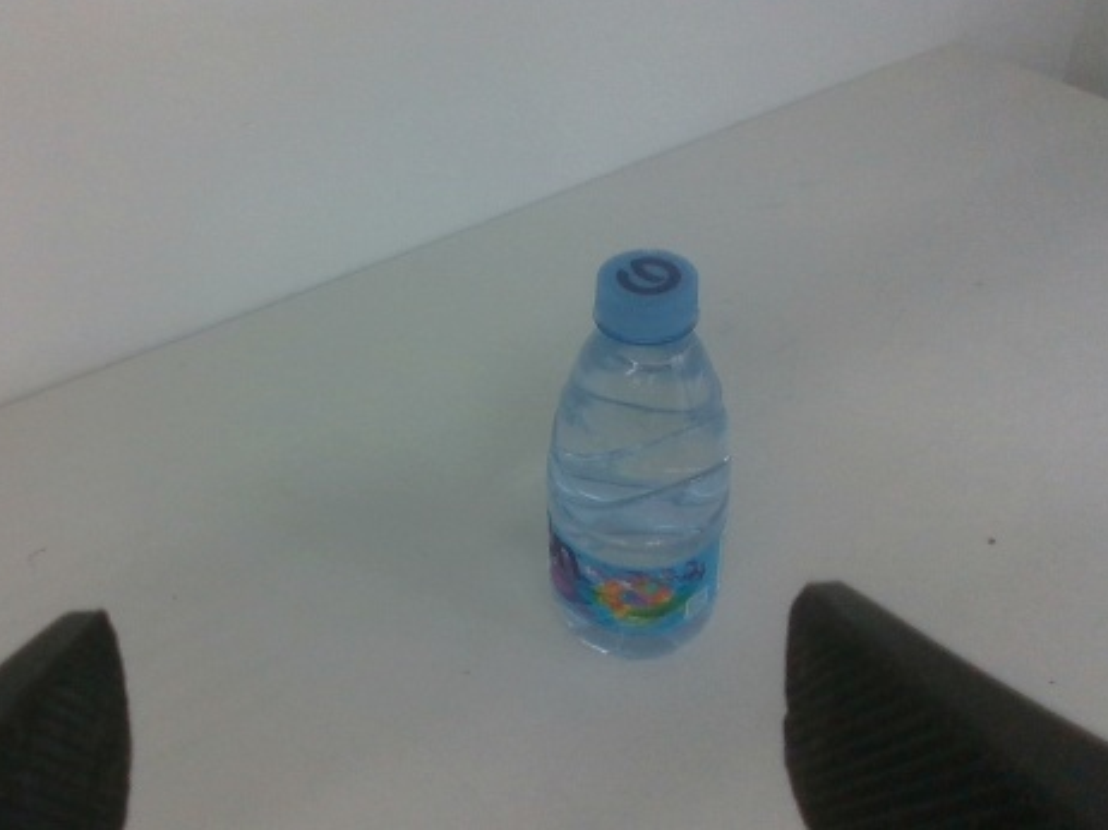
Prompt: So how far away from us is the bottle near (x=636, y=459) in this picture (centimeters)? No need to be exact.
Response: 34 cm

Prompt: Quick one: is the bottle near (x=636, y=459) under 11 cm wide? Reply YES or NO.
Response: YES

